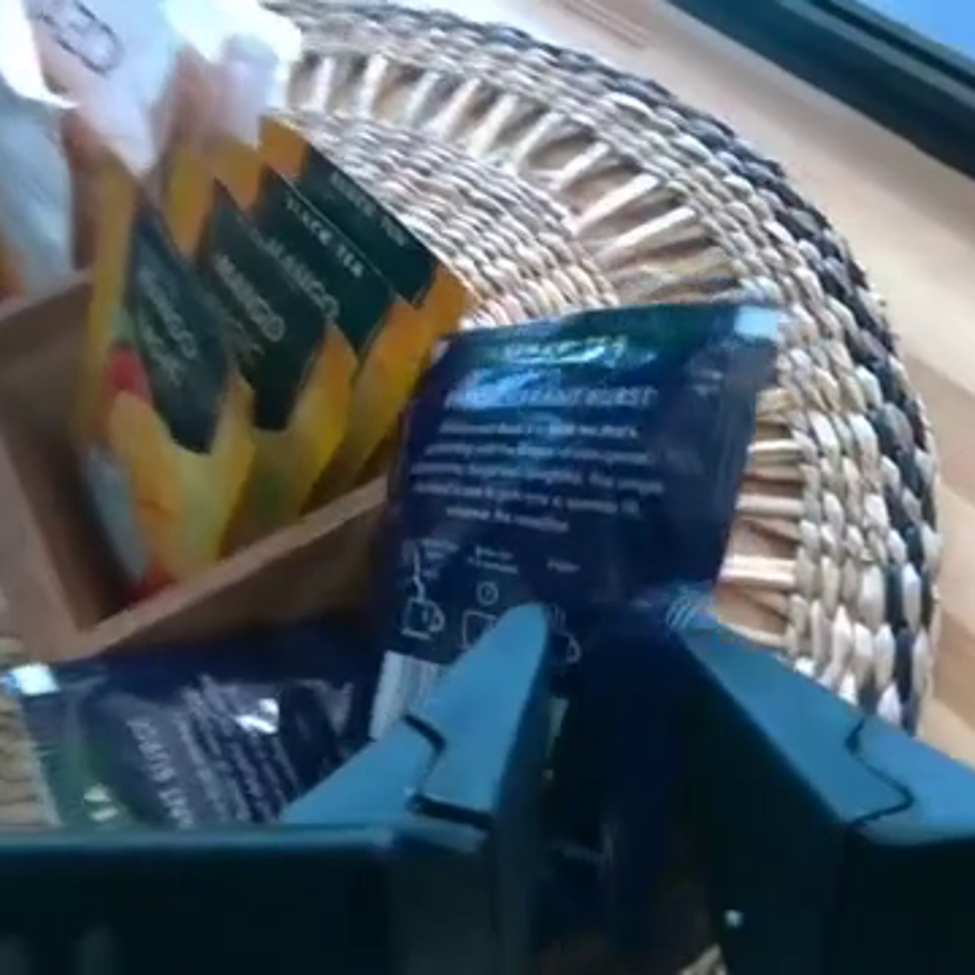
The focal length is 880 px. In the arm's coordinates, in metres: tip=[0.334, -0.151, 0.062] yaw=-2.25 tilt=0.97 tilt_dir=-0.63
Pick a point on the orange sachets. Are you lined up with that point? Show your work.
Orange sachets: at (236, 342)
Spot straight below the gripper: (617, 641)
Error right in the image ≈ -0.064 m
Error up in the image ≈ 0.062 m
Image right, in the arm's axes = (cos(yaw), sin(yaw)) = (cos(-2.25), sin(-2.25)) = (-0.628, -0.778)
Image up, in the arm's axes = (-sin(yaw), cos(yaw)) = (0.778, -0.628)
Move = error right · image right + error up · image up = -0.064 · (-0.628, -0.778) + 0.062 · (0.778, -0.628) = (0.088, 0.011) m
Goal = tip + move = (0.334, -0.151) + (0.088, 0.011) = (0.422, -0.140) m
Distance to move = √(0.088² + 0.011²) = 0.089 m
Lined up (within 0.02 m)? 0.089 ≥ 0.02, so no
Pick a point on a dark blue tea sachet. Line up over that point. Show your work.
Dark blue tea sachet: at (572, 475)
Spot straight below the gripper: (617, 641)
Error right in the image ≈ -0.006 m
Error up in the image ≈ 0.015 m
Image right, in the arm's axes = (cos(yaw), sin(yaw)) = (cos(-2.25), sin(-2.25)) = (-0.628, -0.778)
Image up, in the arm's axes = (-sin(yaw), cos(yaw)) = (0.778, -0.628)
Move = error right · image right + error up · image up = -0.006 · (-0.628, -0.778) + 0.015 · (0.778, -0.628) = (0.015, -0.005) m
Goal = tip + move = (0.334, -0.151) + (0.015, -0.005) = (0.349, -0.156) m
Distance to move = √(0.015² + (-0.005)²) = 0.016 m
Lined up before moving (within 0.02 m)? 0.016 < 0.02, so yes
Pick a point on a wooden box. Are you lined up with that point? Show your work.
Wooden box: at (58, 515)
Spot straight below the gripper: (617, 641)
Error right in the image ≈ -0.100 m
Error up in the image ≈ 0.039 m
Image right, in the arm's axes = (cos(yaw), sin(yaw)) = (cos(-2.25), sin(-2.25)) = (-0.628, -0.778)
Image up, in the arm's axes = (-sin(yaw), cos(yaw)) = (0.778, -0.628)
Move = error right · image right + error up · image up = -0.100 · (-0.628, -0.778) + 0.039 · (0.778, -0.628) = (0.093, 0.053) m
Goal = tip + move = (0.334, -0.151) + (0.093, 0.053) = (0.427, -0.098) m
Distance to move = √(0.093² + 0.053²) = 0.107 m
Lined up (within 0.02 m)? 0.107 ≥ 0.02, so no
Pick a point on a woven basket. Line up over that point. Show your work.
Woven basket: at (840, 353)
Spot straight below the gripper: (617, 641)
Error right in the image ≈ 0.060 m
Error up in the image ≈ 0.107 m
Image right, in the arm's axes = (cos(yaw), sin(yaw)) = (cos(-2.25), sin(-2.25)) = (-0.628, -0.778)
Image up, in the arm's axes = (-sin(yaw), cos(yaw)) = (0.778, -0.628)
Move = error right · image right + error up · image up = 0.060 · (-0.628, -0.778) + 0.107 · (0.778, -0.628) = (0.046, -0.114) m
Goal = tip + move = (0.334, -0.151) + (0.046, -0.114) = (0.380, -0.265) m
Distance to move = √(0.046² + (-0.114)²) = 0.123 m
Lined up before moving (within 0.02 m)? 0.123 ≥ 0.02, so no
